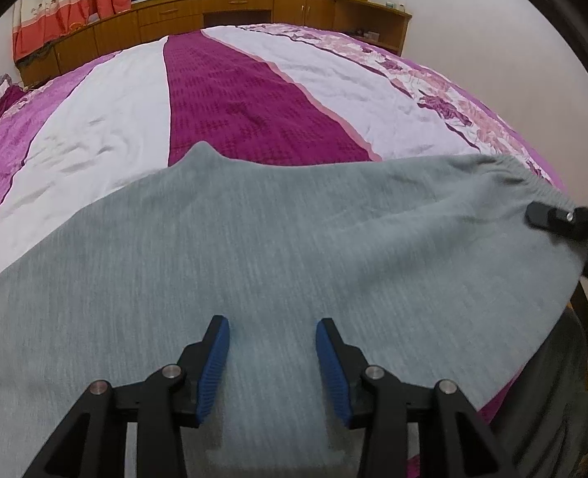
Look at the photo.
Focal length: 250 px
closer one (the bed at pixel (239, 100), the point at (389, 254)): The point at (389, 254).
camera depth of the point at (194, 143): 0.216 meters.
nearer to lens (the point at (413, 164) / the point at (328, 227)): The point at (328, 227).
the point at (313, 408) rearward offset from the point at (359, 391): 0.028 meters.
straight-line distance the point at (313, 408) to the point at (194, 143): 0.232 meters.
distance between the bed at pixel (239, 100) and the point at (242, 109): 0.034 meters.
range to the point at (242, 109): 0.261 meters.
